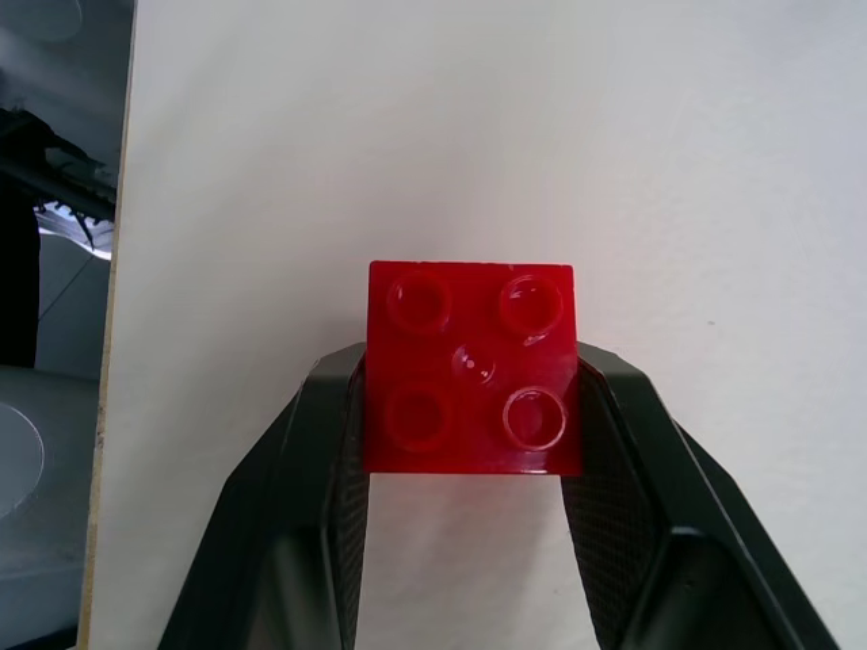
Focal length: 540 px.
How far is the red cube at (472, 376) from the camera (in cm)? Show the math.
True size ≈ 3.2 cm
Edge pixels: (471, 473), (475, 263)
Apparent size = √((475 − 471)² + (473 − 263)²) = 210 px
Depth = focal length × true size / apparent size = 540 × 3.2 / 210 = 8.2 cm
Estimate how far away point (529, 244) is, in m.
0.131
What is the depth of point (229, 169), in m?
0.134
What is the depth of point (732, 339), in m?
0.124
